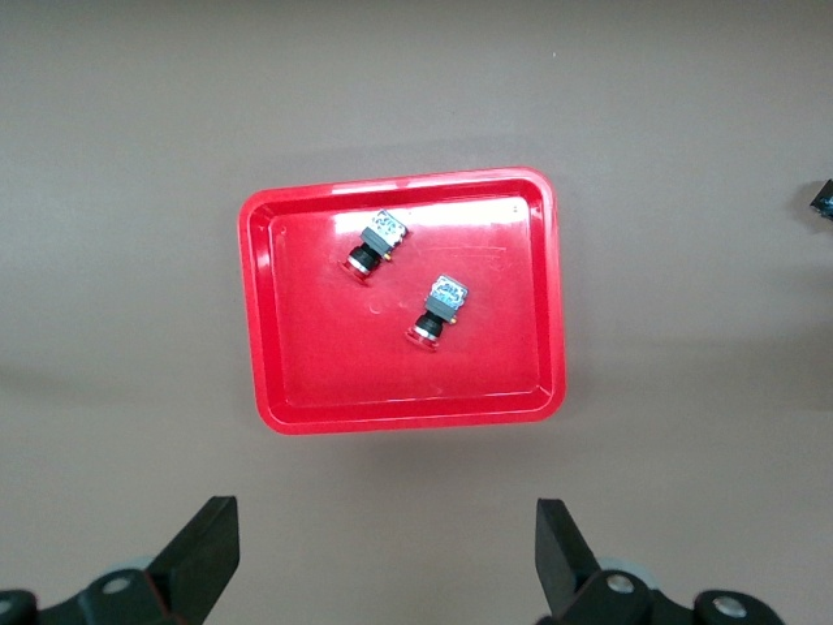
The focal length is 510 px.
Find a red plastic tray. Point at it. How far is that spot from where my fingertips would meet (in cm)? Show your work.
Where the fingertips would meet: pixel (388, 509), depth ≈ 16.4 cm
Red plastic tray: pixel (336, 365), depth ≈ 56.9 cm
Forward = object depth − fingertip depth = 56.9 − 16.4 = 40.5 cm
Right of the fingertips ≈ -8.4 cm
Down from the fingertips ≈ -0.9 cm
Straight-line distance = √(forward² + right² + down²) = √(40.5² + (-8.4)² + (-0.9)²) = 41.4 cm
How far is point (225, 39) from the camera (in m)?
0.543
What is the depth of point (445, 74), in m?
0.532
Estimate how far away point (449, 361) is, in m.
0.559
